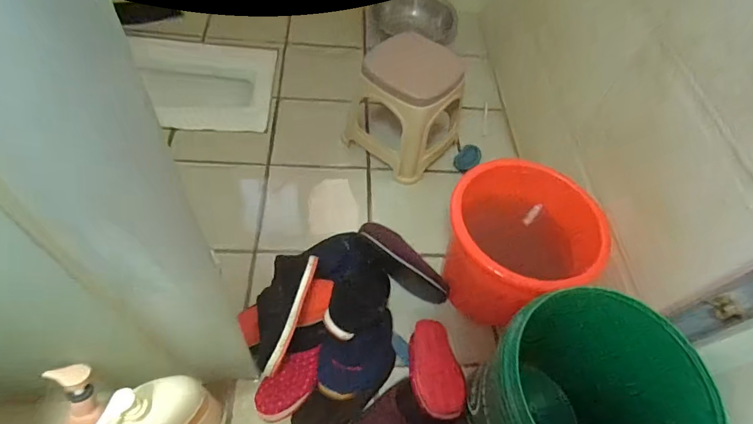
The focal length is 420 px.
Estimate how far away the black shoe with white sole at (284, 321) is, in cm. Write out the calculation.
Edge pixels: (304, 252), (261, 375)
Physical size ~ 26.3 cm
Size in pixels = sqrt((304 - 261)**2 + (375 - 252)**2) = 130 px
Depth = focal length * physical size / size in pixels = 420 * 26.3 / 130 = 85.0 cm
